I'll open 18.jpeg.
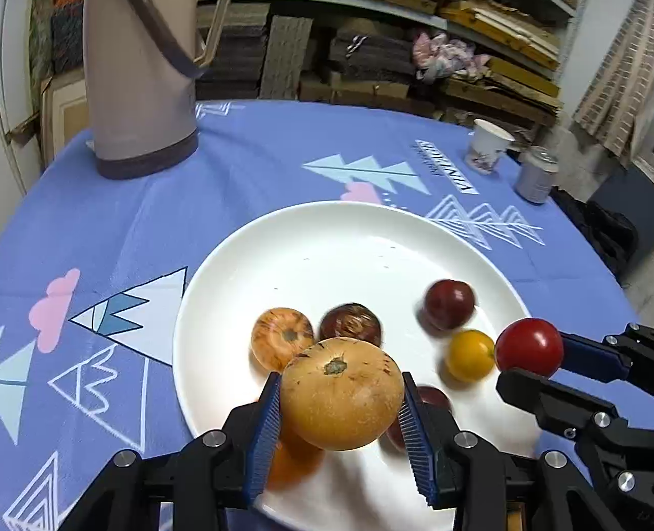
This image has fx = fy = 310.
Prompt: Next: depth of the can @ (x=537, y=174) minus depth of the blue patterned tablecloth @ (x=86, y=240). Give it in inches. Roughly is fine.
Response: about 7 inches

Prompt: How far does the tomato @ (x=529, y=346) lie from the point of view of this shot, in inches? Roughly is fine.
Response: about 4 inches

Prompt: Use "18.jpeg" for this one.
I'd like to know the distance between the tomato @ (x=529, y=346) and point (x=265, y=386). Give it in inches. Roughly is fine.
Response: about 4 inches

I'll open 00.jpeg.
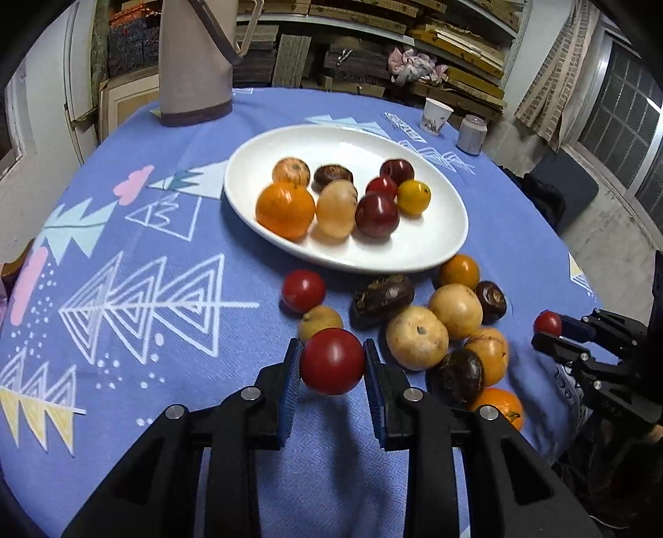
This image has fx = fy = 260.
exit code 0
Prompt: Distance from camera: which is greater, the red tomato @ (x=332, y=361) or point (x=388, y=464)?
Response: point (x=388, y=464)

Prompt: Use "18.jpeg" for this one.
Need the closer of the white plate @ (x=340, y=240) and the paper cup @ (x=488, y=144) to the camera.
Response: the white plate

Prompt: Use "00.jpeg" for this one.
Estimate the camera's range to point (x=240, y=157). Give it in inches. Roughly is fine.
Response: about 9 inches

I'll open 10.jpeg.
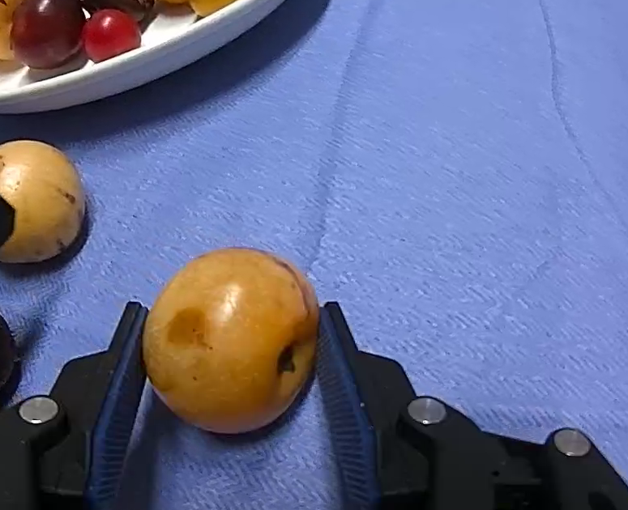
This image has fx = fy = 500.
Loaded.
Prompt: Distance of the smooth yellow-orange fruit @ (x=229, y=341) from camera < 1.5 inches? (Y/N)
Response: N

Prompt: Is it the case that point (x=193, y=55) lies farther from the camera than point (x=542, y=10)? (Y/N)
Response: N

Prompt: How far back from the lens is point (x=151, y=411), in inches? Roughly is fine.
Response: about 5 inches

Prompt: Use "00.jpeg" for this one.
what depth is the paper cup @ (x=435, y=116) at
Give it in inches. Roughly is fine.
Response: about 19 inches

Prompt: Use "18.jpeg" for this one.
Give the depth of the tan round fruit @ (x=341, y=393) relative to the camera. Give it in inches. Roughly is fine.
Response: about 4 inches

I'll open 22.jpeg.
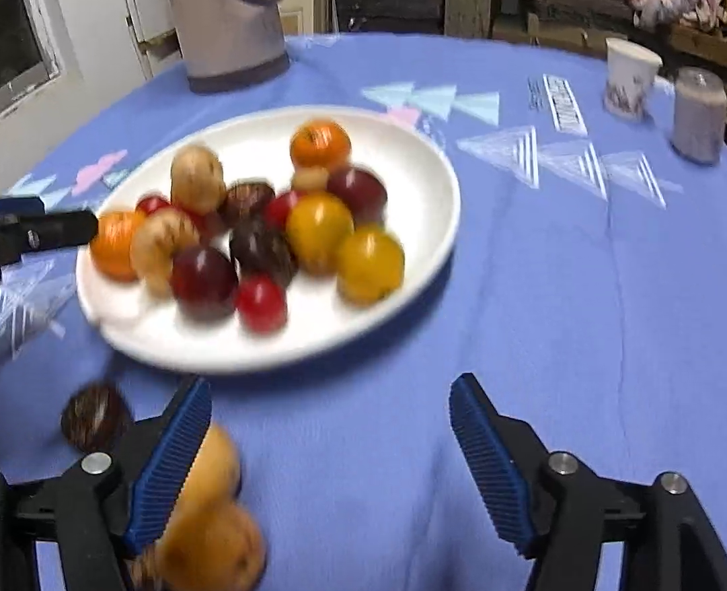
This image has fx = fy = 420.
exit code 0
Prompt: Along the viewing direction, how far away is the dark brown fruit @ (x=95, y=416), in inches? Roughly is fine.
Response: about 7 inches

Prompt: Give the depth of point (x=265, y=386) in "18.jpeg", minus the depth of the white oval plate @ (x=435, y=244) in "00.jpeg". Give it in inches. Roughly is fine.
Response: -5 inches

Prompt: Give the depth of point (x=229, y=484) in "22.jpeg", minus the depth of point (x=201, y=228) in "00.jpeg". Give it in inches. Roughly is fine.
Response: -2 inches

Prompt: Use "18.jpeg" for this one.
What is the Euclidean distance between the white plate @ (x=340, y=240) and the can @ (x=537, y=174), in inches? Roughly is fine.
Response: about 15 inches

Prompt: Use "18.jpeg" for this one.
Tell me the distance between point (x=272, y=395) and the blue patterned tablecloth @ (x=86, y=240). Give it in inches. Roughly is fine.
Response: about 11 inches

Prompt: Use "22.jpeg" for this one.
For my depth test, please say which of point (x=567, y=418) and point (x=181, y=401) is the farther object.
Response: point (x=567, y=418)

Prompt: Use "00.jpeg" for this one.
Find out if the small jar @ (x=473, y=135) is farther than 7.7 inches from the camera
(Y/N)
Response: Y

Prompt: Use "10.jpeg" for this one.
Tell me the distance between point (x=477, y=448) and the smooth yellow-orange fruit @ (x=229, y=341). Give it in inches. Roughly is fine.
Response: about 2 inches

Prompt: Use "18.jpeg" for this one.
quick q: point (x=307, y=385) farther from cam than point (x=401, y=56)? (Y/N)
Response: N

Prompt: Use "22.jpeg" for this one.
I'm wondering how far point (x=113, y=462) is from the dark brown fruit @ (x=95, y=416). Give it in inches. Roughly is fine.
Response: about 5 inches

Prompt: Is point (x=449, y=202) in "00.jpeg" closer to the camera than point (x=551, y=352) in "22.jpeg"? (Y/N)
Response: N

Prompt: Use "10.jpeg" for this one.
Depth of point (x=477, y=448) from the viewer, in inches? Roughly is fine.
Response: about 3 inches

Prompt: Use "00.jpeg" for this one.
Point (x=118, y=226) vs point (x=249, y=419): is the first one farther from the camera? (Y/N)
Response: Y

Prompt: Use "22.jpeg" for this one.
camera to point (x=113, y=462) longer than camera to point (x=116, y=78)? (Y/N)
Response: N

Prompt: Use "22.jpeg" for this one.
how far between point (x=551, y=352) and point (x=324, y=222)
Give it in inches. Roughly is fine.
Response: about 6 inches

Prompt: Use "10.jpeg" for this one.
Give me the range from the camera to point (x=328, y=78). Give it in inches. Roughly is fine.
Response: about 8 inches

